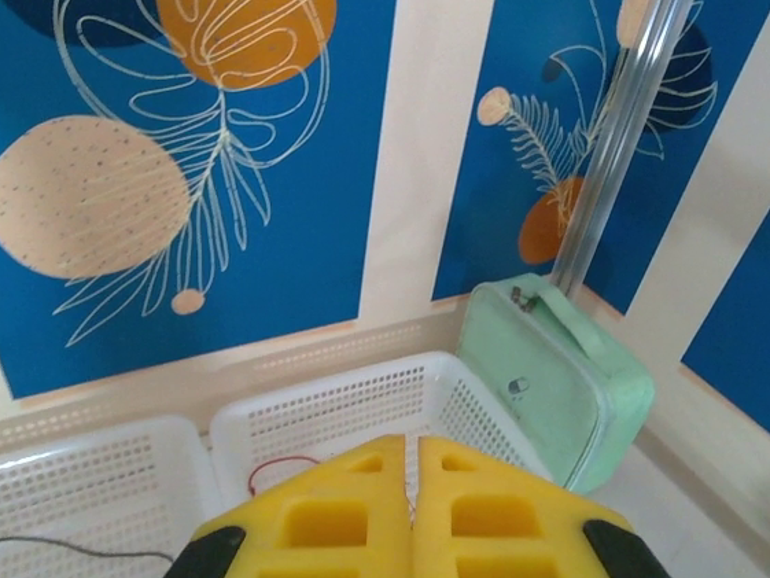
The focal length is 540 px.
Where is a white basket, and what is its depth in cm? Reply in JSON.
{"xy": [422, 396], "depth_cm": 79.0}
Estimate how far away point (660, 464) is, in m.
0.81
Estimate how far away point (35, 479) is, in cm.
56.9
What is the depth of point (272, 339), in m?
0.72
